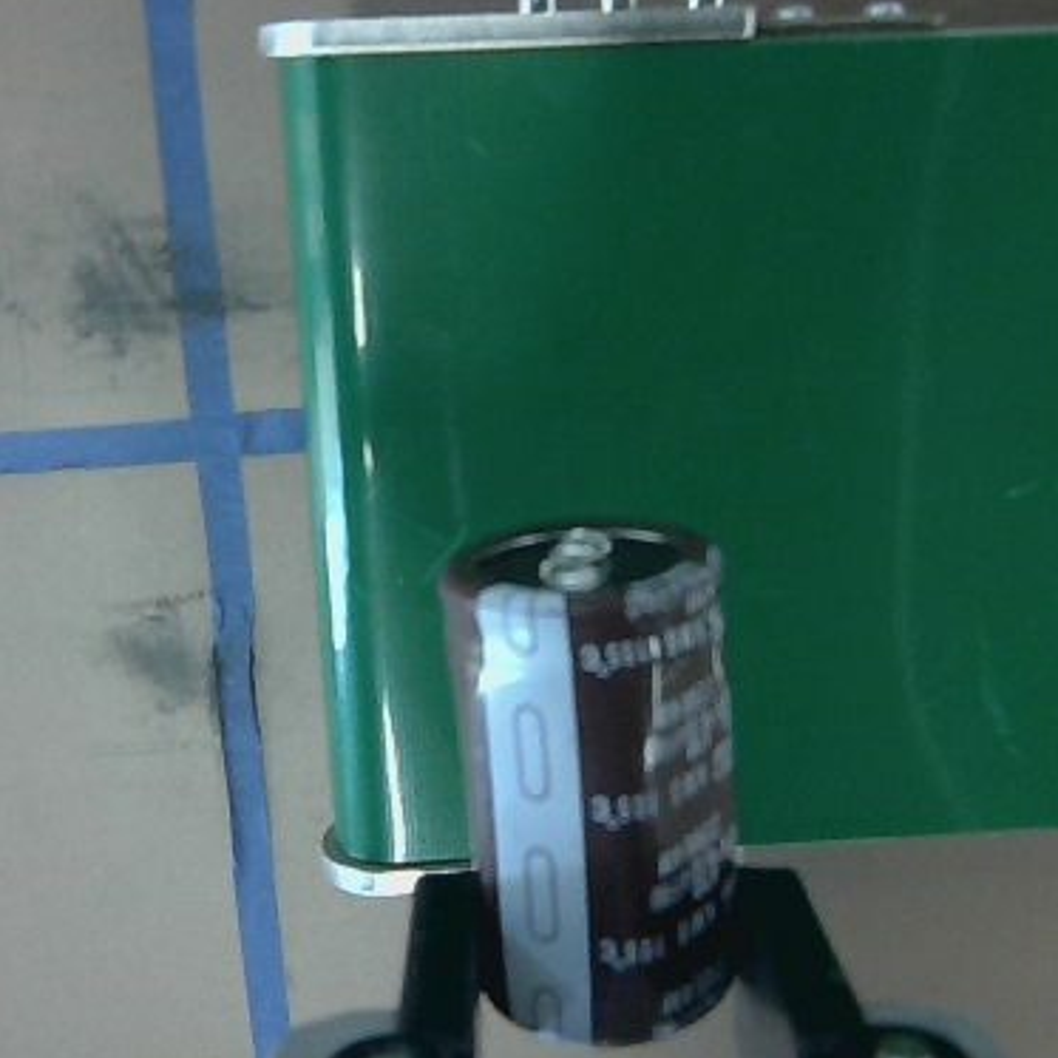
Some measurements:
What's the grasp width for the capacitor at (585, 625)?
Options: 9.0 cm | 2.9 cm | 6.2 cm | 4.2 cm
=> 2.9 cm
